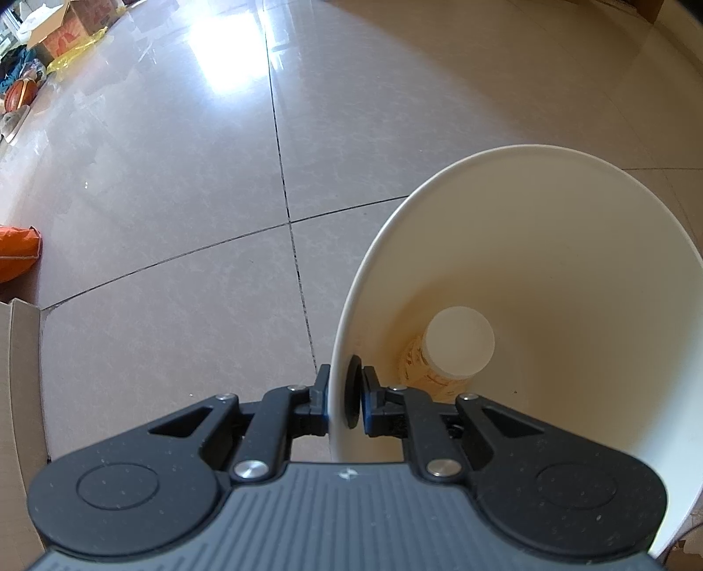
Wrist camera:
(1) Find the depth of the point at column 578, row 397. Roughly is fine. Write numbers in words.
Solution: Twenty centimetres.
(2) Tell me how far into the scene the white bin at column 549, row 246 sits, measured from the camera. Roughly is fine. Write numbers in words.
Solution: Nineteen centimetres.
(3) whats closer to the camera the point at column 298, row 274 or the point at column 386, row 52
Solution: The point at column 298, row 274.
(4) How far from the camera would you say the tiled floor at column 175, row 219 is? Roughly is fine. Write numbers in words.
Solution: Forty-six centimetres.
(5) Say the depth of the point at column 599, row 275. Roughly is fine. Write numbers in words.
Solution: Eighteen centimetres.
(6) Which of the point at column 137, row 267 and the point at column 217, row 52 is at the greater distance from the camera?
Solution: The point at column 217, row 52.
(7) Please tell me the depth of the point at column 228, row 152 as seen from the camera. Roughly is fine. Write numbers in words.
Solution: Forty-nine centimetres.
